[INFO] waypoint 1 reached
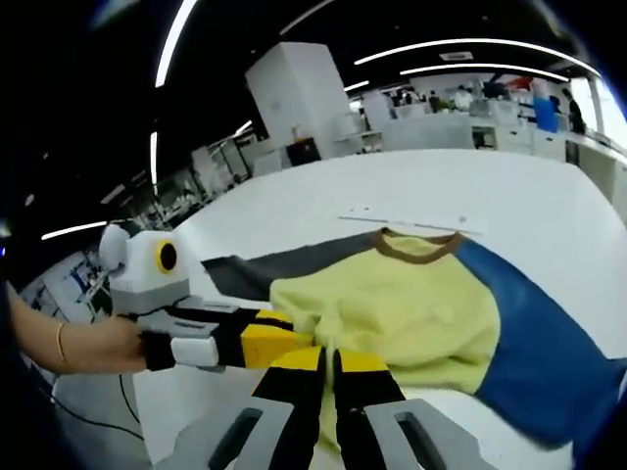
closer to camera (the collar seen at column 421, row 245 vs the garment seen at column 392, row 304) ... the garment
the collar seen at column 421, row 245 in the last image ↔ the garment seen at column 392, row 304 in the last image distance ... 4.5 in
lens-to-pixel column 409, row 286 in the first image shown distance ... 8.8 in
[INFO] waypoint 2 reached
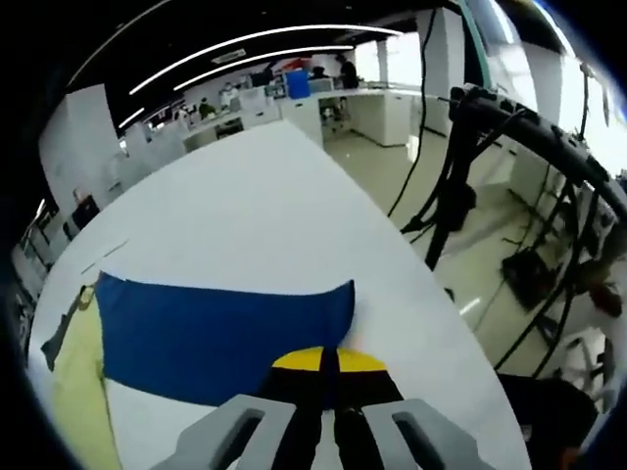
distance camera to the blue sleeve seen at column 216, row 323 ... 5.5 in
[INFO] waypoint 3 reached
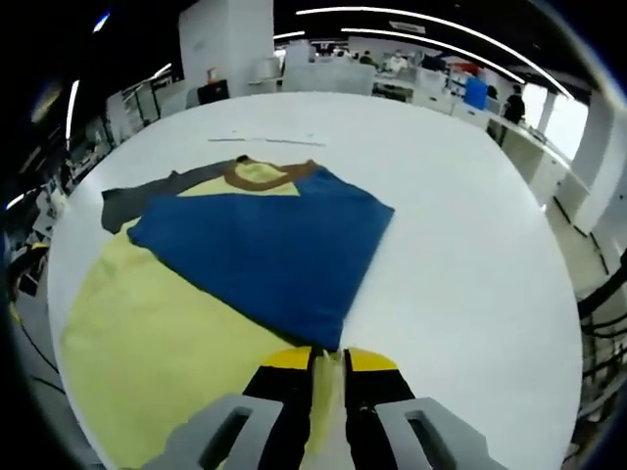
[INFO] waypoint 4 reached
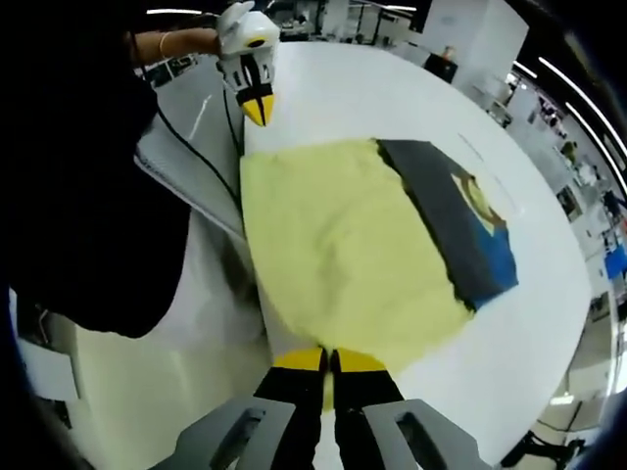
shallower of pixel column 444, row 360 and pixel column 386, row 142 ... pixel column 444, row 360
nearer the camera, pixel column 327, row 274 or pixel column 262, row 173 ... pixel column 327, row 274
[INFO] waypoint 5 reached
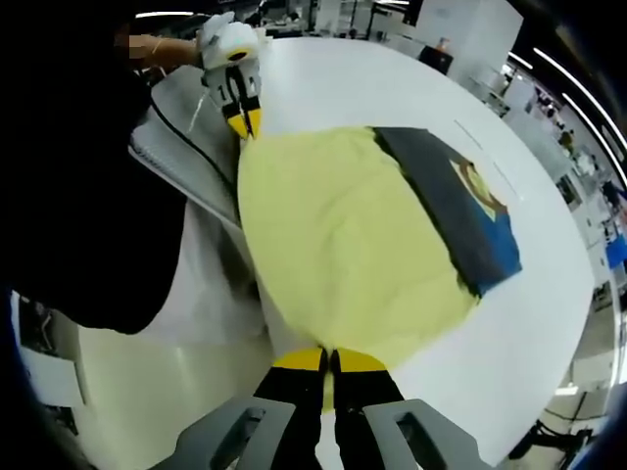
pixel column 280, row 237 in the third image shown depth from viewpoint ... 7.0 in
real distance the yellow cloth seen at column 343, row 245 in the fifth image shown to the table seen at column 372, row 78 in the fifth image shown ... 24.8 in
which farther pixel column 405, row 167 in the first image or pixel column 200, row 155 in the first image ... pixel column 200, row 155 in the first image
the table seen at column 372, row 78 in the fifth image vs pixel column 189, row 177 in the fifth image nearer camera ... pixel column 189, row 177 in the fifth image
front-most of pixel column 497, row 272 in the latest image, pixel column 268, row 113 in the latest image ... pixel column 497, row 272 in the latest image
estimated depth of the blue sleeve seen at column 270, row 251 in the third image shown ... 6.7 in
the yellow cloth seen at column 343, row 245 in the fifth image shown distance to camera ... 8.5 in
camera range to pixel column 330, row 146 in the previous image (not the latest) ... 12.5 in
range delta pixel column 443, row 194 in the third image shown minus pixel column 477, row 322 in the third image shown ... 4.1 in
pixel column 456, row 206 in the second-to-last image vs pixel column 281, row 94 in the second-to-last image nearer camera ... pixel column 456, row 206 in the second-to-last image
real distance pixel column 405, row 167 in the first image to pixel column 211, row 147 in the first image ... 221.0 in
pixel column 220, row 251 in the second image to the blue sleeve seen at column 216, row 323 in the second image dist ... 3.7 in
